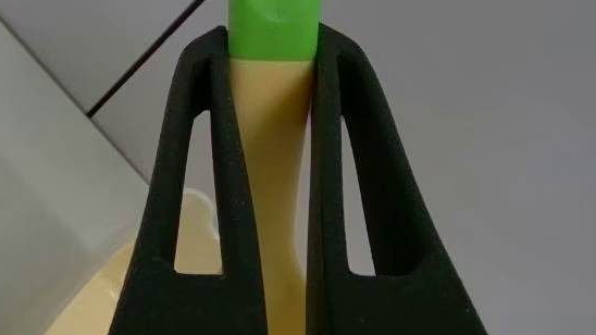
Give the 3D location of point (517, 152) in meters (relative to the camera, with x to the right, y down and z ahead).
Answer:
(0.084, -0.007, 0.289)

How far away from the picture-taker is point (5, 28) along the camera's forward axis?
38.1 cm

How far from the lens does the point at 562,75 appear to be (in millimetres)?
265

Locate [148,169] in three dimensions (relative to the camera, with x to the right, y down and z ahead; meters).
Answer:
(-0.087, 0.001, 0.405)

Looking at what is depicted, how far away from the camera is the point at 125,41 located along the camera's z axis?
1.147ft

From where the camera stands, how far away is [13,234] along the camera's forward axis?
1.156 ft

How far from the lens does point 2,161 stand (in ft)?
1.180

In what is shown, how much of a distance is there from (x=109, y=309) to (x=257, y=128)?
27.9 cm

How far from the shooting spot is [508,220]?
1.016 feet

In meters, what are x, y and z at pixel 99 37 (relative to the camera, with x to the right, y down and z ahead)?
(-0.104, -0.068, 0.356)

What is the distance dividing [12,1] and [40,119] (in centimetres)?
6.8

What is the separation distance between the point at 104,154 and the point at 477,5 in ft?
0.740

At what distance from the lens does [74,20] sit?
1.167 feet

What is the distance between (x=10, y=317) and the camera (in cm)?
34.1

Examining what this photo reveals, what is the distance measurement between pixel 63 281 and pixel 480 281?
0.662 ft

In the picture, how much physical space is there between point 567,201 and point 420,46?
0.272 feet

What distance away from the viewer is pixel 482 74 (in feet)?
0.908

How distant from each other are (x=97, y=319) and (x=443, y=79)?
0.689 feet
